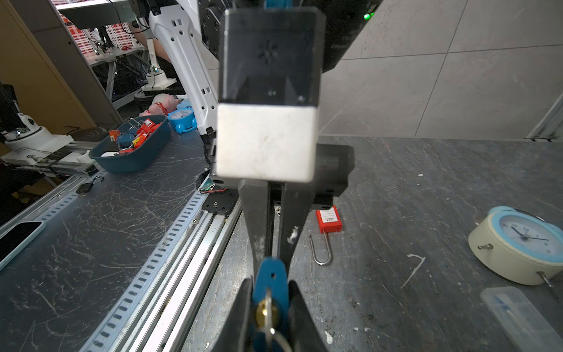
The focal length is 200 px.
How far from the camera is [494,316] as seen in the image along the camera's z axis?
0.831 ft

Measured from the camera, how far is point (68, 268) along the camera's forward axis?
38.2 centimetres

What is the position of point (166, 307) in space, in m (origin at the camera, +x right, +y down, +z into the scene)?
(-0.161, 0.196, 0.312)

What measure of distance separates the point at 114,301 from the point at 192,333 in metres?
0.152

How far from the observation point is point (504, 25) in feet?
1.421

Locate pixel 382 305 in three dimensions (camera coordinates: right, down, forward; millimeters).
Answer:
(160, 172, 278)

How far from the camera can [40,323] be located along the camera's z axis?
12.43 inches

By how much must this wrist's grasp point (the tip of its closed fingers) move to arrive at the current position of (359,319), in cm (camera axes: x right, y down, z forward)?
(12.5, 13.4, 17.6)

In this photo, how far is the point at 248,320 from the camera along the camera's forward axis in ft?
0.220

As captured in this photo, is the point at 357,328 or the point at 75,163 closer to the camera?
the point at 357,328

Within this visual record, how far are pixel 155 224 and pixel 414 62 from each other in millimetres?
731

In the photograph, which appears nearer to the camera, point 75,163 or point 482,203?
point 482,203

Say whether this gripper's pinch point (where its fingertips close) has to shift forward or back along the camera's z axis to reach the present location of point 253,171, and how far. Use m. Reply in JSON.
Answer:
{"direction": "back", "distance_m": 0.035}

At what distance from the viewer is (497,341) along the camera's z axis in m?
0.238

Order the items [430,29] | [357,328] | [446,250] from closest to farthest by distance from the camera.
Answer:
[357,328] < [446,250] < [430,29]

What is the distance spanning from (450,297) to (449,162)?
1.025 ft

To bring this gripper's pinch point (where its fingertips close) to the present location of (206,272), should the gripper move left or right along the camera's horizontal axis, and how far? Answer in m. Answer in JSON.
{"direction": "left", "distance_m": 0.107}

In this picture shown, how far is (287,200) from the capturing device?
0.128 meters

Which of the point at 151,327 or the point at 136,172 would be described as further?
the point at 136,172

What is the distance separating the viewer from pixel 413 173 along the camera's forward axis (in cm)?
45.0

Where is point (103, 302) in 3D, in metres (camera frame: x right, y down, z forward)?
(-0.272, 0.198, 0.328)

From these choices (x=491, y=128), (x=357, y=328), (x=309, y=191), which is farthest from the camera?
(x=491, y=128)

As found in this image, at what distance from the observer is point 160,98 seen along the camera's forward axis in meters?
0.841

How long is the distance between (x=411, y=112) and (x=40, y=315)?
92.1cm

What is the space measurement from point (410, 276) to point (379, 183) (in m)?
0.192

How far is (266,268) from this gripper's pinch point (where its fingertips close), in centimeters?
1.7

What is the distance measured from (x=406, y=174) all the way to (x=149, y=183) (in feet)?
2.129
